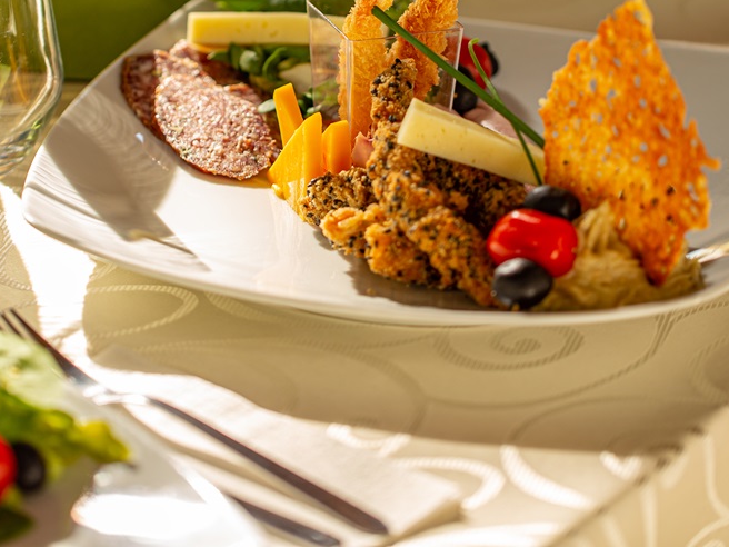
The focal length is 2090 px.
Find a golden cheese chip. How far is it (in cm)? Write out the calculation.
Position in the image: (628, 138)
Edges: (598, 26), (662, 281)
Size in pixels = √((662 - 598)² + (281 - 26)²) = 263 px
Physical size ≈ 8.9 cm
Distance = focal length · physical size / size in pixels = 2090 · 8.9 / 263 = 70.7 cm
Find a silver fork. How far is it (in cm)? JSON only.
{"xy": [189, 418], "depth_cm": 66.4}
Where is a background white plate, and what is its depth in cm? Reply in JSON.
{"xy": [301, 266], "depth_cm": 73.8}
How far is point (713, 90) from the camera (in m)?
0.847
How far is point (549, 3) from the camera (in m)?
0.994
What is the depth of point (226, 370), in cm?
69.8
